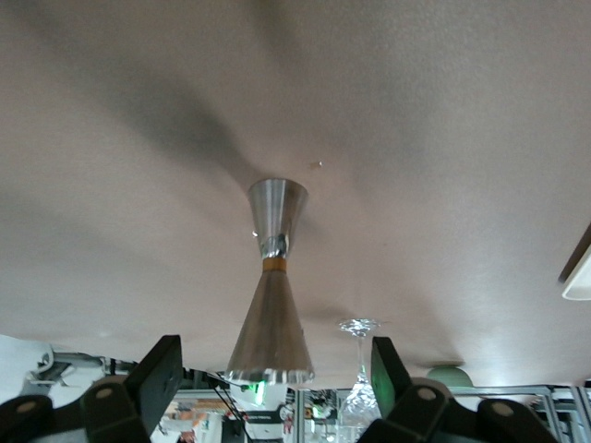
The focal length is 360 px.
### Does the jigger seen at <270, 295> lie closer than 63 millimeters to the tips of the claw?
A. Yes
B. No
A

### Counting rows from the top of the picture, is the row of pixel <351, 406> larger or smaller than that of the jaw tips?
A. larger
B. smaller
A

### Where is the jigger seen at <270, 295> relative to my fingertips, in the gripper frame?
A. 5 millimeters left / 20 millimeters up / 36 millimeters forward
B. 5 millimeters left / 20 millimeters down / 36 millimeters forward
A

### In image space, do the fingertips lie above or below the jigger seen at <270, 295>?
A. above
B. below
B

